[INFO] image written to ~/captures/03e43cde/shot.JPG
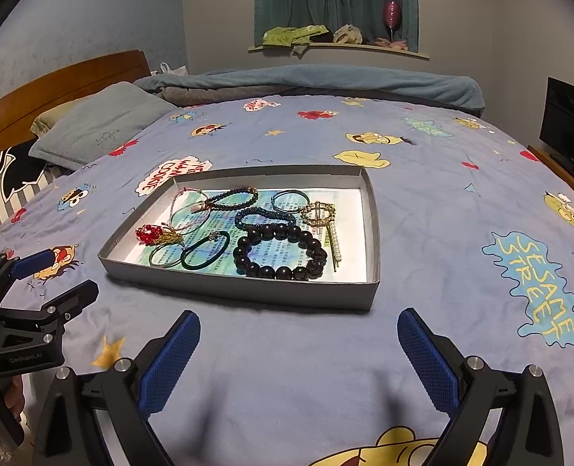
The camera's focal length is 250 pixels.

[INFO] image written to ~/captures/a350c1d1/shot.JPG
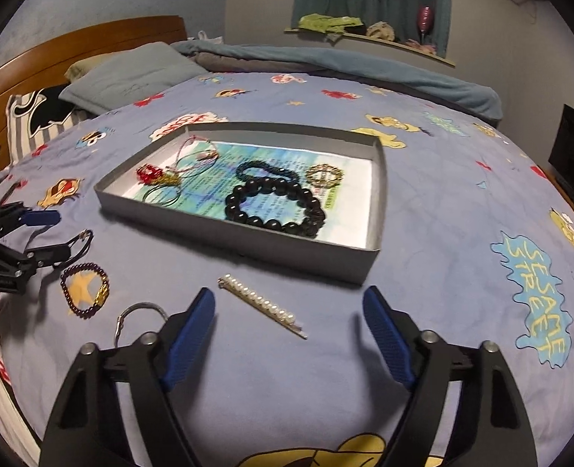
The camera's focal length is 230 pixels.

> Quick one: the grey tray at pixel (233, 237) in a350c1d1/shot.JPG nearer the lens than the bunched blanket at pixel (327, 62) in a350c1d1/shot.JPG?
Yes
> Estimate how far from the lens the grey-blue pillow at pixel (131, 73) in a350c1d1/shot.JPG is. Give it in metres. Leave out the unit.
0.642
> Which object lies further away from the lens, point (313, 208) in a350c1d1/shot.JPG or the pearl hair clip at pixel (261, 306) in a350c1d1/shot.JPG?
point (313, 208) in a350c1d1/shot.JPG
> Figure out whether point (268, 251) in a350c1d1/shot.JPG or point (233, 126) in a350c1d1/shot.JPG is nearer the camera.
point (268, 251) in a350c1d1/shot.JPG
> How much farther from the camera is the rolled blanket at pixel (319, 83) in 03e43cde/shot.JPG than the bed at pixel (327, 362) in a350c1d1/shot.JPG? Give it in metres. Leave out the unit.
0.862
